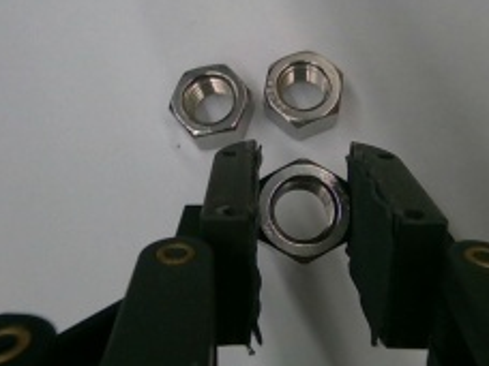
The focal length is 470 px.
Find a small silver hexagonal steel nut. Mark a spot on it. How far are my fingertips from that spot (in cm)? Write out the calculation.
Where the fingertips would meet: pixel (293, 172), depth ≈ 11.2 cm
Small silver hexagonal steel nut: pixel (211, 80), depth ≈ 13.0 cm
Ahead = object depth - fingertip depth = 13.0 - 11.2 = 1.8 cm
Right of the fingertips ≈ -2.1 cm
Down from the fingertips ≈ -2.5 cm
Distance = sqrt(ahead^2 + right^2 + down^2) = sqrt(1.8^2 + (-2.1)^2 + (-2.5)^2) = 3.7 cm
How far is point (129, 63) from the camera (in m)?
0.145
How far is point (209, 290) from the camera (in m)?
0.061
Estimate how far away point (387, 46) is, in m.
0.142
